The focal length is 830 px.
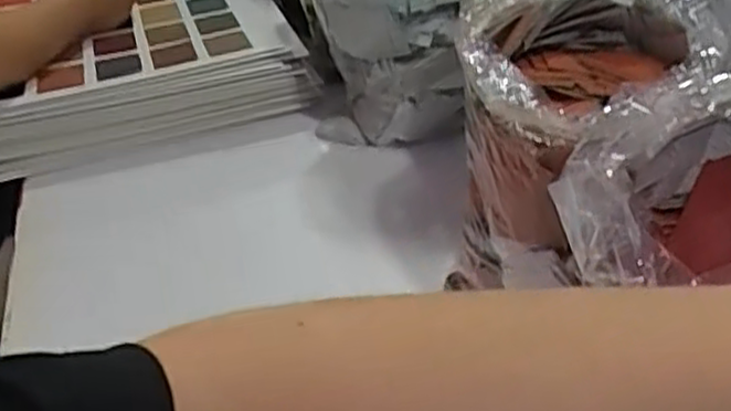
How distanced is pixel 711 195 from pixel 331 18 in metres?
0.530

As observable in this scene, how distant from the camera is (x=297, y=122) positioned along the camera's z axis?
3.103ft

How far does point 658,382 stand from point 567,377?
0.028m

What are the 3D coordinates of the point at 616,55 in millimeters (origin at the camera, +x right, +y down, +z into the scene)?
(184, -110, 595)

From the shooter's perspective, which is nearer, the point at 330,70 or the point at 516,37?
the point at 516,37

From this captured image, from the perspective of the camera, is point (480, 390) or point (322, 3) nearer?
point (480, 390)

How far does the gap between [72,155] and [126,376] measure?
2.340ft

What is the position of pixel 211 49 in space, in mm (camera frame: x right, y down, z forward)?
(-178, -182, 978)

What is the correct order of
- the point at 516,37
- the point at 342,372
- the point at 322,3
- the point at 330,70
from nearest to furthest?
1. the point at 342,372
2. the point at 516,37
3. the point at 322,3
4. the point at 330,70

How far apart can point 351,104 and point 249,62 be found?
12.5 centimetres

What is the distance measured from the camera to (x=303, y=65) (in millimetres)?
942

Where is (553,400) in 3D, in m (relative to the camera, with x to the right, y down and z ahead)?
(0.055, 0.056, 0.239)

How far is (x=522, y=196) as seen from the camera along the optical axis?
20.55 inches

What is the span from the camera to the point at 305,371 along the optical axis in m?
0.236

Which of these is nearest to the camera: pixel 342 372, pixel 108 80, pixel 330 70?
pixel 342 372

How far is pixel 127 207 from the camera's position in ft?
2.919

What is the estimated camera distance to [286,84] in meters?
0.946

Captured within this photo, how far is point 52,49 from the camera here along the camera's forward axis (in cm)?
98.1

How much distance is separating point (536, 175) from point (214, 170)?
467 millimetres

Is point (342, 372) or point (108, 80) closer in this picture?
point (342, 372)

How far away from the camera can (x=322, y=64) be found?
3.579 feet

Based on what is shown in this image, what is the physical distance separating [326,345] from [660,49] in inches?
18.04

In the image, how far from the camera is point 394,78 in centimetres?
82.6
